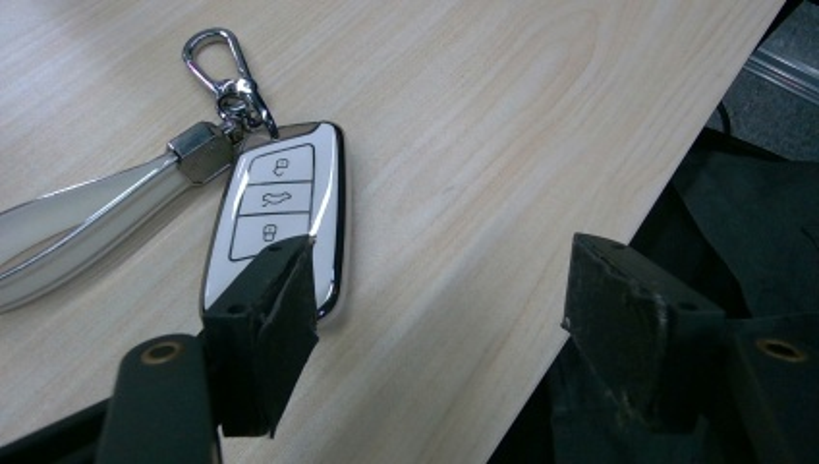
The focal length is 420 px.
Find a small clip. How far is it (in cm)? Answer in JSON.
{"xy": [242, 118], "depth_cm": 14.2}
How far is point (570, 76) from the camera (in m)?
0.164
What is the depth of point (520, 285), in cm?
13.2
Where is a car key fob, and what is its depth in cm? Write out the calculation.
Pixel: (284, 196)
Endpoints: (219, 214), (344, 221)
Span in the image = sqrt((344 - 219)^2 + (221 - 214)^2) = 125 px
Physical span ≈ 3.8 cm
Distance from the camera = focal length * physical span / span in the image = 420 * 3.8 / 125 = 12.8 cm
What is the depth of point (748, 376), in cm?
5.7
